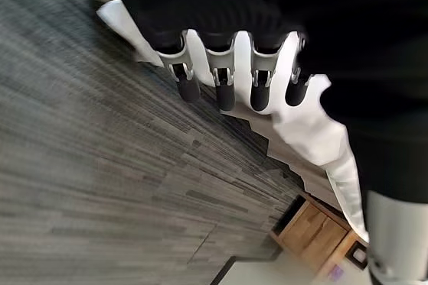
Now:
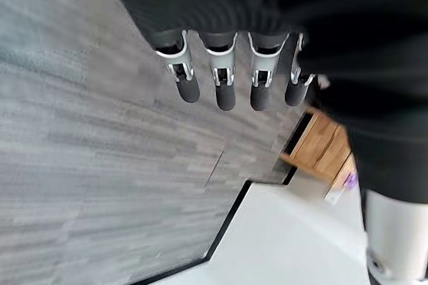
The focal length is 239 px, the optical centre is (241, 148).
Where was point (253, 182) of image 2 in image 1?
[237, 258]
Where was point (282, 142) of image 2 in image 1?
[272, 221]
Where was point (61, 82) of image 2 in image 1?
[73, 190]
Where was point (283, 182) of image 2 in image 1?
[270, 258]
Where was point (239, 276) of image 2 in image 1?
out of view
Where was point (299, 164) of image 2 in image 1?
[286, 247]
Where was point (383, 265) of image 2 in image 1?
on the gripper
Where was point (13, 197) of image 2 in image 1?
[8, 277]
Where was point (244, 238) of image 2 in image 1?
out of view
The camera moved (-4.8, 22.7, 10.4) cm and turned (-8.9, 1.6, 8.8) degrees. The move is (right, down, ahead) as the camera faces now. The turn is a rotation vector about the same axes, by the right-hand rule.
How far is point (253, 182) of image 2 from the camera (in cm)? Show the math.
Match in image 1: (237, 258)
Lens distortion: small
Corrected for the turn = (237, 258) rotated by (8.9, -1.6, -8.8) degrees = (244, 216)
Disparity in y = 216 − 182 = 34 px
Pixels from centre = 216 − 148 = 68 px
Depth = (focal length × move down − pixels from centre × move ahead) ÷ disparity = (239 × 22.7 − 68 × 10.4) ÷ 34 = (5425.3 − 707.2) ÷ 34 = 4718.1 ÷ 34 = 138.8 cm
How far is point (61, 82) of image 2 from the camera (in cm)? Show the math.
Match in image 1: (73, 190)
Lens distortion: small
Corrected for the turn = (73, 190) rotated by (8.9, -1.6, -8.8) degrees = (73, 179)
Disparity in y = 179 − 82 = 97 px
Pixels from centre = 179 − 148 = 31 px
Depth = (focal length × move down − pixels from centre × move ahead) ÷ disparity = (239 × 22.7 − 31 × 10.4) ÷ 97 = (5425.3 − 322.4) ÷ 97 = 5102.9 ÷ 97 = 52.6 cm
